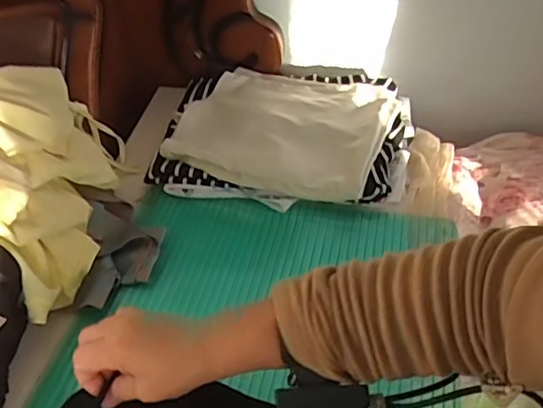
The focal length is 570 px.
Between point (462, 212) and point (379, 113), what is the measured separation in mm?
189

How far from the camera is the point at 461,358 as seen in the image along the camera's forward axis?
1.301 ft

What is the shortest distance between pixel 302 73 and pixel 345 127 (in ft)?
0.597

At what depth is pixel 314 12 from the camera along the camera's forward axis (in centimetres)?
105.1

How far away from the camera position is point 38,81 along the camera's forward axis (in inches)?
25.90

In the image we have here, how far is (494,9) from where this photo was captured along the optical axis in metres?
0.790

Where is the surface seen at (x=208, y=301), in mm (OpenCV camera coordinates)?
(-93, 144, 844)

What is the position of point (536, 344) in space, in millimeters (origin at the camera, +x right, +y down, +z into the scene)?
(153, 81, 333)

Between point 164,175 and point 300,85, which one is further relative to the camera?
point 300,85

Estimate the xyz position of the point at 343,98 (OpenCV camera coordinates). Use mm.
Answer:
(110, -162, 884)

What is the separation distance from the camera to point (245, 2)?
852mm

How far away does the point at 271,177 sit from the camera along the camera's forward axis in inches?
29.70

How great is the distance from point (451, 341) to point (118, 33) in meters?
0.749

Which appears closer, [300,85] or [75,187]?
[75,187]

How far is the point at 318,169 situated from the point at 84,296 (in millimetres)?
336

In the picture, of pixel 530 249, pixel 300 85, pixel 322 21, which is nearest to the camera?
pixel 530 249

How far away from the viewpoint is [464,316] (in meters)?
0.384

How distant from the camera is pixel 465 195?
776mm

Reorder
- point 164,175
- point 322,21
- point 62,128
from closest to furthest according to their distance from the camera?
point 62,128, point 164,175, point 322,21

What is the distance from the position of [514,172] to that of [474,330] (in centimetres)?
47.5

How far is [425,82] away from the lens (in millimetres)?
1002

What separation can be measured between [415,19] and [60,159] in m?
0.515

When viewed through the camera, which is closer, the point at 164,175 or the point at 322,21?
the point at 164,175
